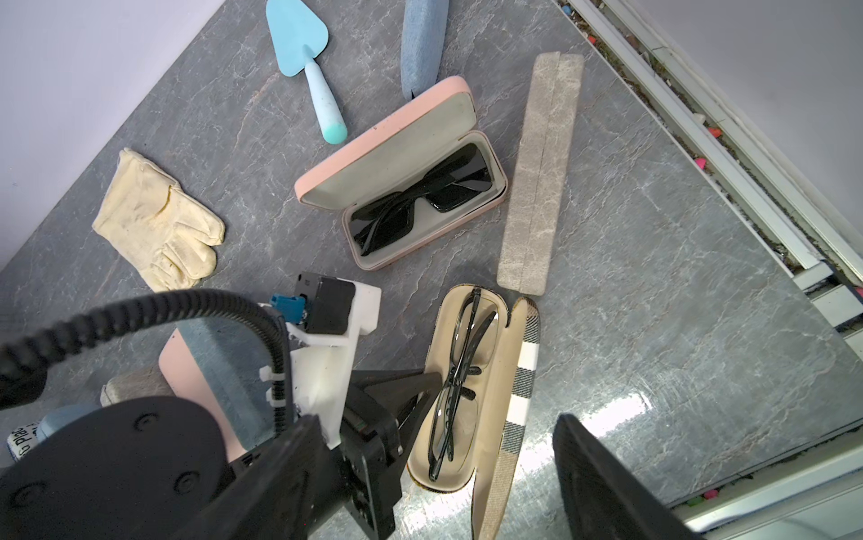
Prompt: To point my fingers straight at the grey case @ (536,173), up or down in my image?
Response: up

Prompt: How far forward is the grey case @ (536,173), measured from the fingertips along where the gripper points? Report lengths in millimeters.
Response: 150

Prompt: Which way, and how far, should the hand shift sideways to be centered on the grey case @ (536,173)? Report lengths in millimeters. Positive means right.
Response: 70

